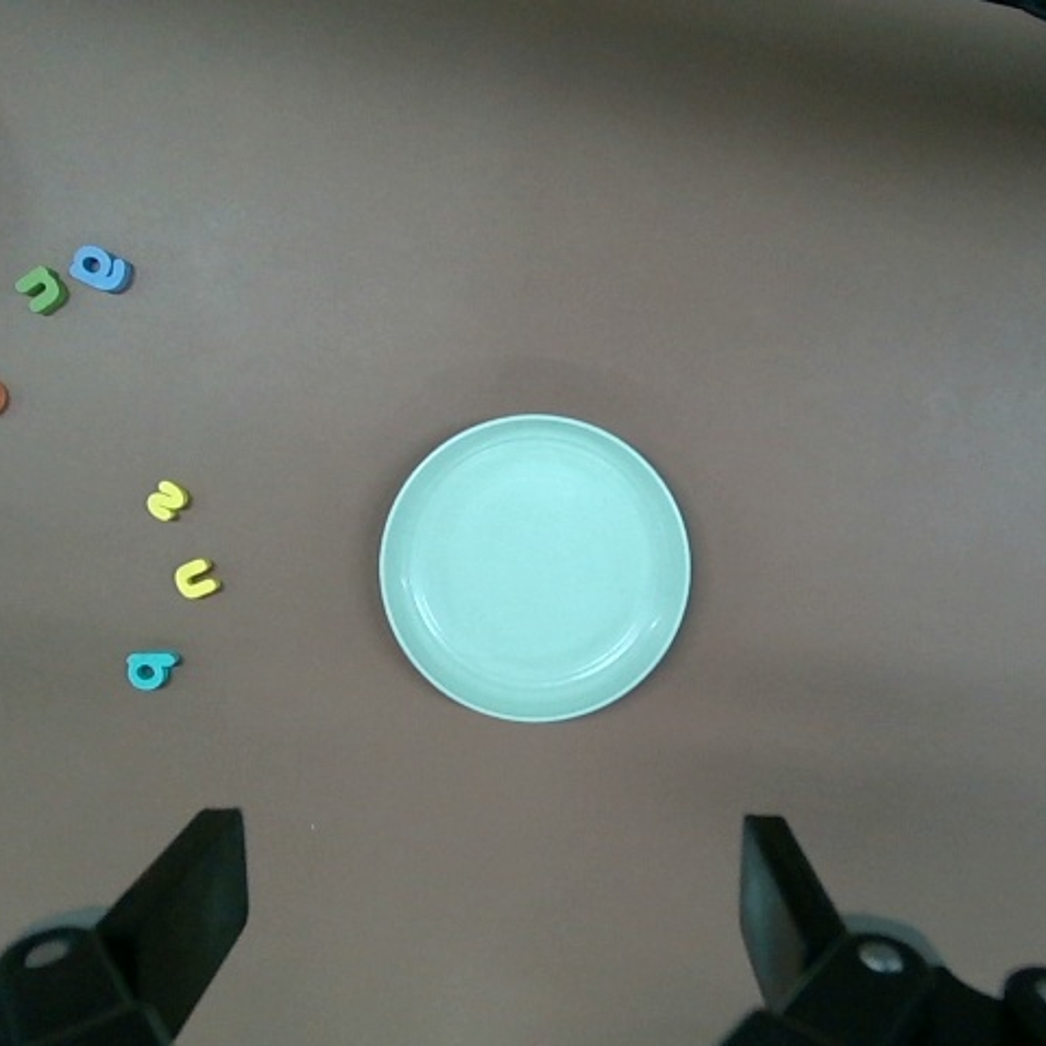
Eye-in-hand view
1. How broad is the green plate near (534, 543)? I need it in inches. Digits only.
8
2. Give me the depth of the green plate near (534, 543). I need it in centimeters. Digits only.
56
